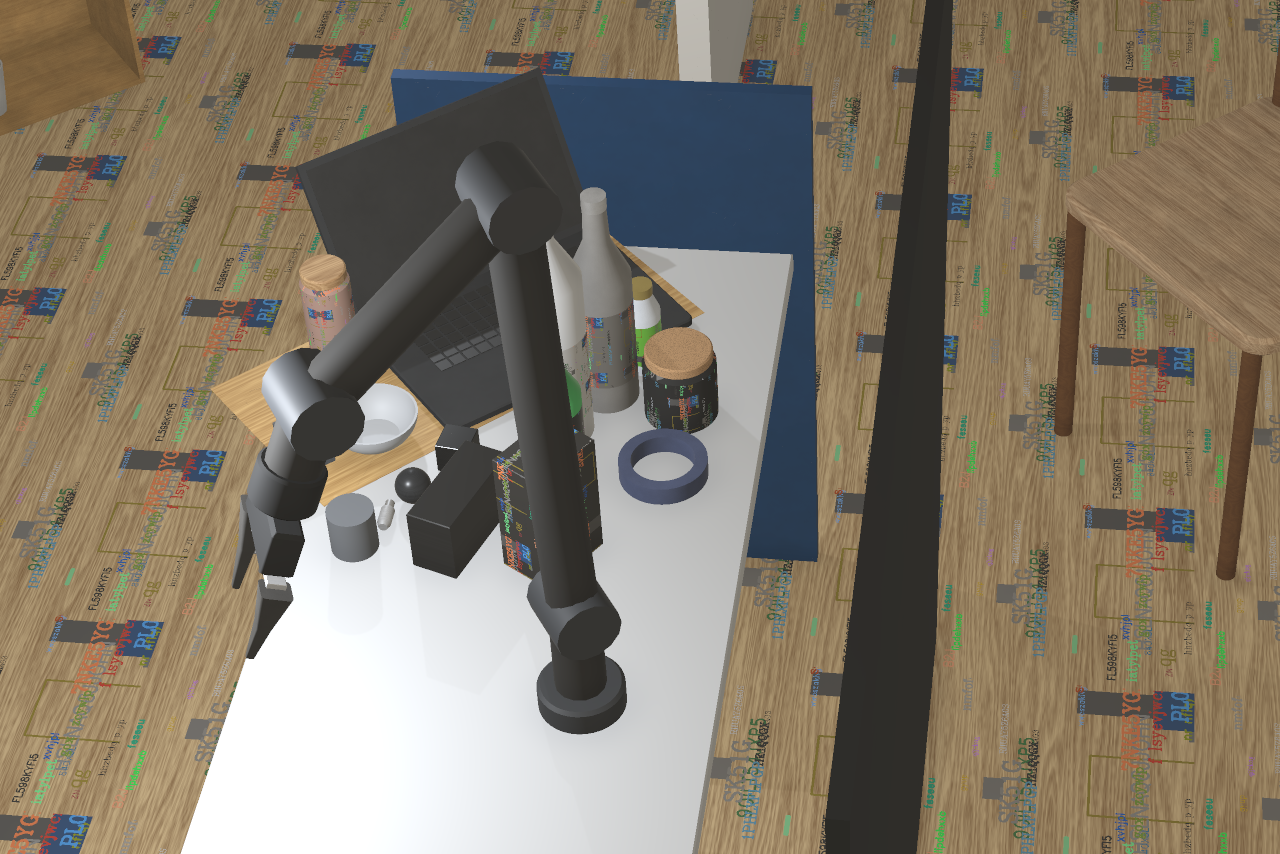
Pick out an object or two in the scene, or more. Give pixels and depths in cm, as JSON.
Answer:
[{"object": "bottle", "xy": [607, 309], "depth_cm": 334.0}]

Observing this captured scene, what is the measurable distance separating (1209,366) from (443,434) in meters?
1.603

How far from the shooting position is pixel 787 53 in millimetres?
5205

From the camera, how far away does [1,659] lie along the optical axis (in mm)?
4165

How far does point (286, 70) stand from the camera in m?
5.247

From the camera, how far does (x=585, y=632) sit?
297.0cm

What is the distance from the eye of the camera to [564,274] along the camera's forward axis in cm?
324.8

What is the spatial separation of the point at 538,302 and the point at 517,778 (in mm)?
597

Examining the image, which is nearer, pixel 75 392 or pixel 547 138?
pixel 547 138

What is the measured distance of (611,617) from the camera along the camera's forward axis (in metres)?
2.974

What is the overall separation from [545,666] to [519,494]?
197mm

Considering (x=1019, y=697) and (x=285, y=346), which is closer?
(x=1019, y=697)

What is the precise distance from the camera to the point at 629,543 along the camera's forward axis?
3279mm

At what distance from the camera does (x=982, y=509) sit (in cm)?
429.3

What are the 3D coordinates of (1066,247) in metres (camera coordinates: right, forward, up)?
(0.621, 4.167, 0.261)

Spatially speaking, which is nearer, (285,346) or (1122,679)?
(1122,679)

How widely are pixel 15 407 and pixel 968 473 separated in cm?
152.0

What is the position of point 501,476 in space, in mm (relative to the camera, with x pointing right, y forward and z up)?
(-153, 3162, -55)
